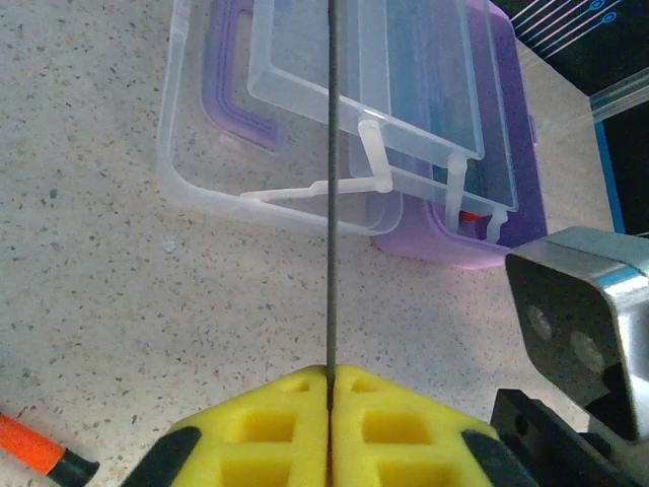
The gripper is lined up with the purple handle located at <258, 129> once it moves 52 millimetres left and 18 millimetres up.
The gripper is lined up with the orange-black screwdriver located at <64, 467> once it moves 116 millimetres left and 93 millimetres down.
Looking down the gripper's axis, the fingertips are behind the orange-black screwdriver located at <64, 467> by 39 millimetres.
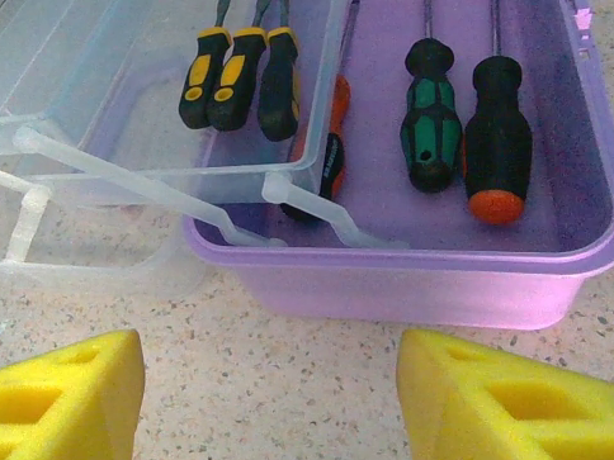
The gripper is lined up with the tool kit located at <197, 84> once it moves 31 millimetres left and 9 millimetres up.
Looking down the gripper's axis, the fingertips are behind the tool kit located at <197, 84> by 149 millimetres.
